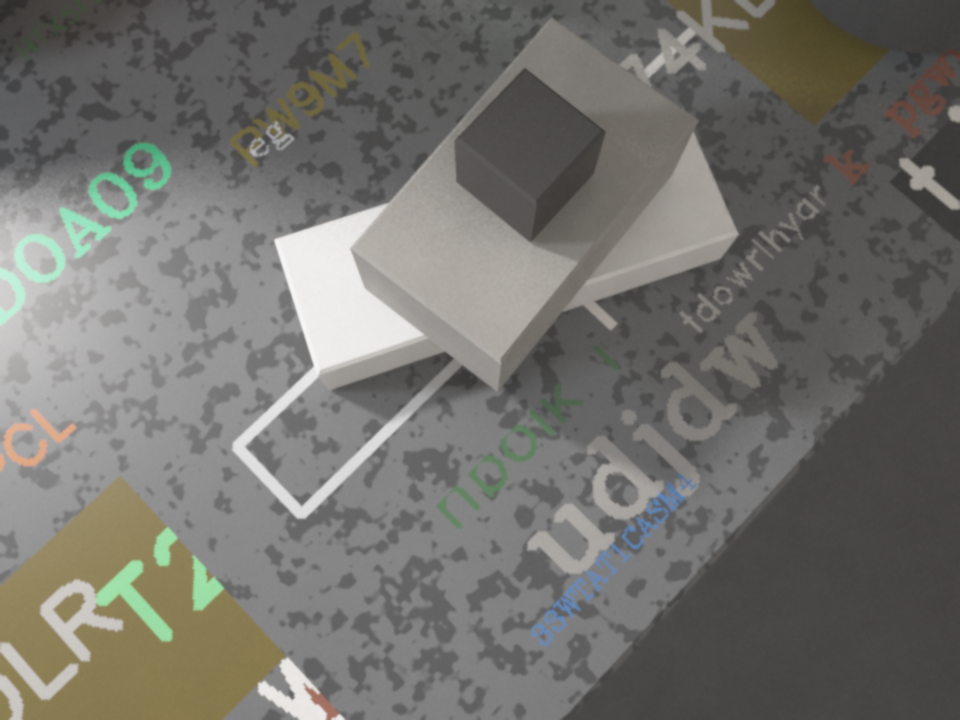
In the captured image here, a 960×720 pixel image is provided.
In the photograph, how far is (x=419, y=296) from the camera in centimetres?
22.3

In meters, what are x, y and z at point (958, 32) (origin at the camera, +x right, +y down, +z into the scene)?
(0.145, -0.099, 0.286)

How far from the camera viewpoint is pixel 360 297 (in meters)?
0.257

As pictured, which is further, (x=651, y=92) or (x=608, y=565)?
(x=608, y=565)

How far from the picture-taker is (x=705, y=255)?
27.3 centimetres

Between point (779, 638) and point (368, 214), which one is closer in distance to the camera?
point (368, 214)

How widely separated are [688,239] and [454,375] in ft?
0.251

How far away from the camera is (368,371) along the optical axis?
0.268 meters

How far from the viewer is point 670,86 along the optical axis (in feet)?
0.975

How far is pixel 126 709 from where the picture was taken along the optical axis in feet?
0.831

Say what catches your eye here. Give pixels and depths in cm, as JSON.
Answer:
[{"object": "block", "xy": [487, 262], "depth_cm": 22.5}]

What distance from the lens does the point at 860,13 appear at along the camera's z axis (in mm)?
288

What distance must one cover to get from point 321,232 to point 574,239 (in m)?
0.076

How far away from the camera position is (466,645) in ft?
0.846

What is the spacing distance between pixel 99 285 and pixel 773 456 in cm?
20.3

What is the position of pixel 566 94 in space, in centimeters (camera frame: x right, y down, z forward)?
(2.2, -6.6, 23.5)

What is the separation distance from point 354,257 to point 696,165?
103mm

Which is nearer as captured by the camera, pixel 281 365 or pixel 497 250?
pixel 497 250
